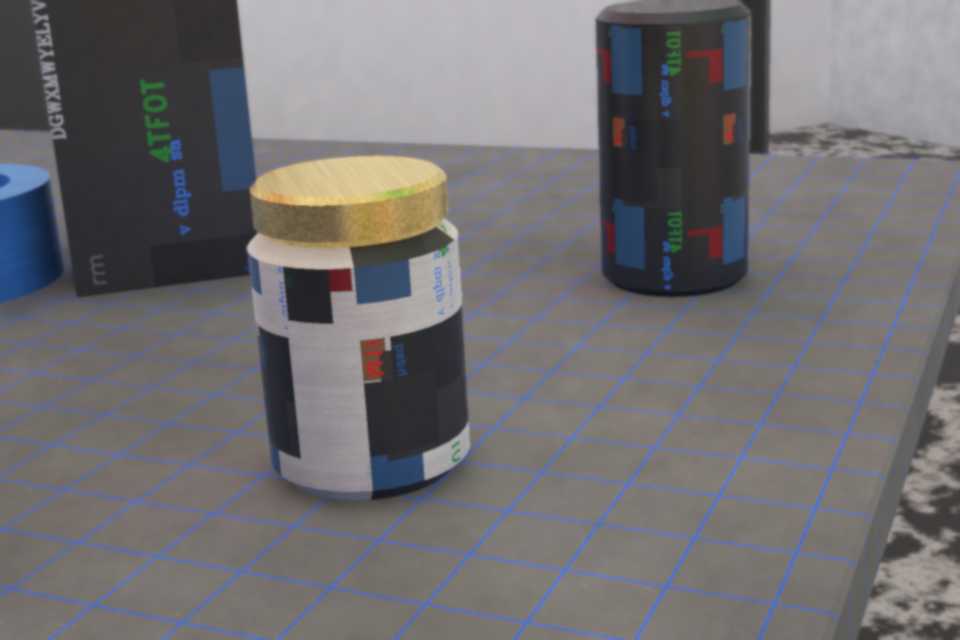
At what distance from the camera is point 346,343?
0.398 meters

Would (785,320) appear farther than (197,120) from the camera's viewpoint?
No

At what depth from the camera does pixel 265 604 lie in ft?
1.192

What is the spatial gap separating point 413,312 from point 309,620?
0.096 metres

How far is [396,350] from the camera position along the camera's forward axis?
40.1 centimetres

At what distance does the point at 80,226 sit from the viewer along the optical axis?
2.081 feet

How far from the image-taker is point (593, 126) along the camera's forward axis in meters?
4.491

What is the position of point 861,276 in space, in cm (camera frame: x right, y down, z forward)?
(17.0, -1.9, 61.1)

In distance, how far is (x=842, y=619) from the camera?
352 millimetres

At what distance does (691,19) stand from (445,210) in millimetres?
194

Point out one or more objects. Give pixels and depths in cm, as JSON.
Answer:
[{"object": "jar", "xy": [359, 325], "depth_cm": 39.6}]

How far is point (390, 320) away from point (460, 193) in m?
0.416

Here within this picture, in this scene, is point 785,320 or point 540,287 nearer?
point 785,320

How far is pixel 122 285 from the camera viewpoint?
0.648 meters

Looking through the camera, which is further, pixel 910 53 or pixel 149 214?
pixel 910 53

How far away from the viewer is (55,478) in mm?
448

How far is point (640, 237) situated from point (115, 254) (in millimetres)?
246

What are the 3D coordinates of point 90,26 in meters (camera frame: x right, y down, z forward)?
(-0.174, -0.131, 0.610)
